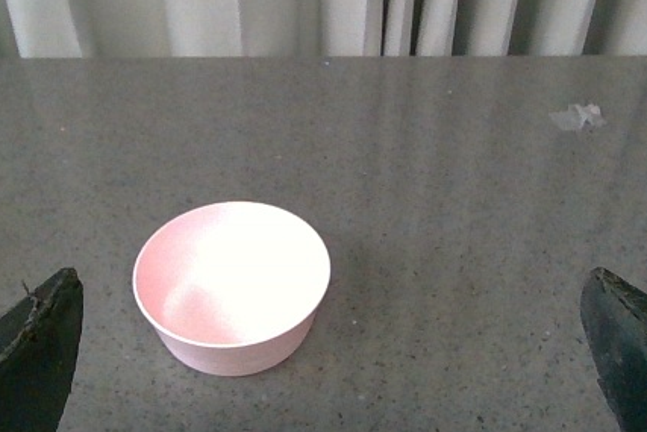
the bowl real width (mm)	118
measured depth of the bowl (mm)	415
